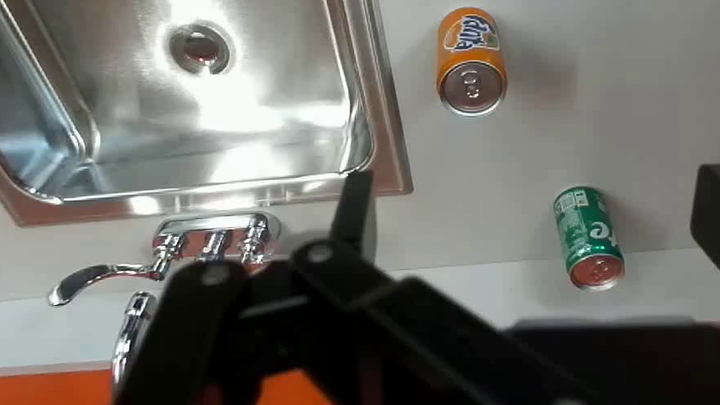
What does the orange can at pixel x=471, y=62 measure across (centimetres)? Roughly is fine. Looks like 5 cm.
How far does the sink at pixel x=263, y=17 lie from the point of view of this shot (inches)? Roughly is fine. Roughly 26 in from the viewpoint.
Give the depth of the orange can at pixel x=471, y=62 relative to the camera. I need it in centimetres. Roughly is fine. Roughly 48 cm from the viewpoint.
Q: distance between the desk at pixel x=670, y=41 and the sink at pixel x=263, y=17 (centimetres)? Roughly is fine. Around 43 cm, point to point.
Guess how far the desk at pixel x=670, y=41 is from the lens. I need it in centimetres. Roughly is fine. 56 cm, roughly.
